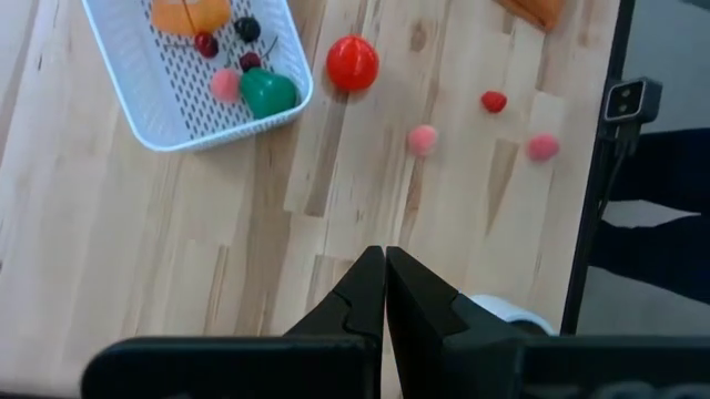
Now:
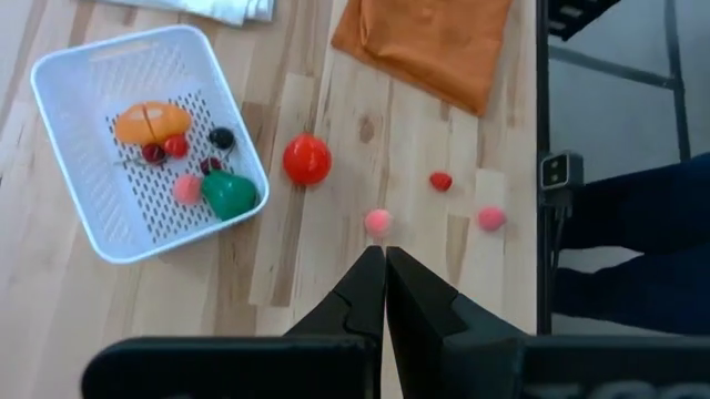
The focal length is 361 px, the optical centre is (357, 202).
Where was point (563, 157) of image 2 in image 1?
[638, 85]
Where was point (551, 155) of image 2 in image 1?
[624, 82]
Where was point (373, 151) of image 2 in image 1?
[423, 61]
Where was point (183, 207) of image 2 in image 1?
[221, 106]
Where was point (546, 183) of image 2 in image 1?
[611, 114]
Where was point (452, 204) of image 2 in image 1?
[502, 127]
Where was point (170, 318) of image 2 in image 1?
[207, 216]
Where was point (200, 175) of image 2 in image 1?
[239, 72]
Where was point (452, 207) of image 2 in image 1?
[502, 131]
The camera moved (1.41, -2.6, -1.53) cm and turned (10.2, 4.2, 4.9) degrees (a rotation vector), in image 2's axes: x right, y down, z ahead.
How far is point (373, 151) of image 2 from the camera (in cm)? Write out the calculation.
Match in image 1: (423, 61)
Lens distortion: small
Without the rotation = (423, 61) rotated by (-10.2, -4.2, -4.9) degrees = (384, 128)
Disparity in y = 128 - 151 = -23 px
Pixels from centre = 128 - 202 = -74 px
Depth = (focal length × move down - pixels from centre × move ahead) / disparity = (361 × (-2.6) - (-74) × (-1.53)) / (-23) = (-938.6 - 113.22) / (-23) = -1051.82 / (-23) = 45.7 cm
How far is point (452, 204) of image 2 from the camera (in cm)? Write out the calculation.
Match in image 1: (502, 127)
Lens distortion: small
Without the rotation = (502, 127) rotated by (-10.2, -4.2, -4.9) degrees = (465, 183)
Disparity in y = 183 - 204 = -21 px
Pixels from centre = 183 - 202 = -19 px
Depth = (focal length × move down - pixels from centre × move ahead) / disparity = (361 × (-2.6) - (-19) × (-1.53)) / (-21) = (-938.6 - 29.07) / (-21) = -967.67 / (-21) = 46.1 cm
